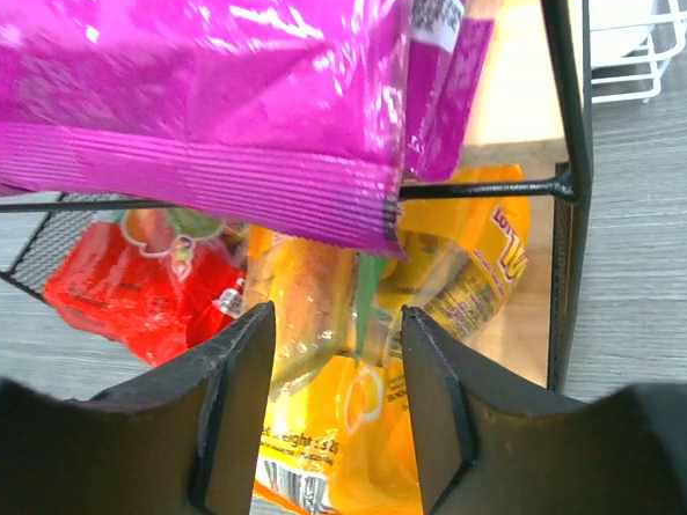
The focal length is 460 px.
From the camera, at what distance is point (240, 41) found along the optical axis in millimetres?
76

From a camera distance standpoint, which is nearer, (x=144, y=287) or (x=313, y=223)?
(x=313, y=223)

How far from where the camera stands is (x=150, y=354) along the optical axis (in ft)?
0.825

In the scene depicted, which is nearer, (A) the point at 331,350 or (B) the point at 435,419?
(B) the point at 435,419

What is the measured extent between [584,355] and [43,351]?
0.384 meters

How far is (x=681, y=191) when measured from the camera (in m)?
0.250

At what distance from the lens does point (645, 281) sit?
9.09 inches

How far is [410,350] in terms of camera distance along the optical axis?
129mm

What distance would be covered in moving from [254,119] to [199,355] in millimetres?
51

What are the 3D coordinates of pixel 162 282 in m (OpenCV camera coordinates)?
(-0.102, 0.015, 0.256)

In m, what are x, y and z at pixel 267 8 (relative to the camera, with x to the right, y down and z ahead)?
(-0.013, -0.041, 0.075)

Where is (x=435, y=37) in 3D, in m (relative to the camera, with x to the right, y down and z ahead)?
(0.016, -0.039, 0.080)

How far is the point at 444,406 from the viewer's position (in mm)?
85

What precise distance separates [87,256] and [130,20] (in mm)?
231

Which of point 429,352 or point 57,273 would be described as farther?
point 57,273

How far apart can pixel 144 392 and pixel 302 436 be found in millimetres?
111

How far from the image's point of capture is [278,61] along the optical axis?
2.91 inches

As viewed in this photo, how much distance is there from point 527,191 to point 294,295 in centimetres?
11.0

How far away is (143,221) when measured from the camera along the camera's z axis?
0.912 ft

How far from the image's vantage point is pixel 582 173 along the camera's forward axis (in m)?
0.089

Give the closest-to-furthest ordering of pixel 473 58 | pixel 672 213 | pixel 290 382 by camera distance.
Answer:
pixel 473 58 < pixel 290 382 < pixel 672 213

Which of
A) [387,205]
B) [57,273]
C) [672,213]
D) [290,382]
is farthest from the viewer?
[57,273]

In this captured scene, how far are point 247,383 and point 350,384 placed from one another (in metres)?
0.077
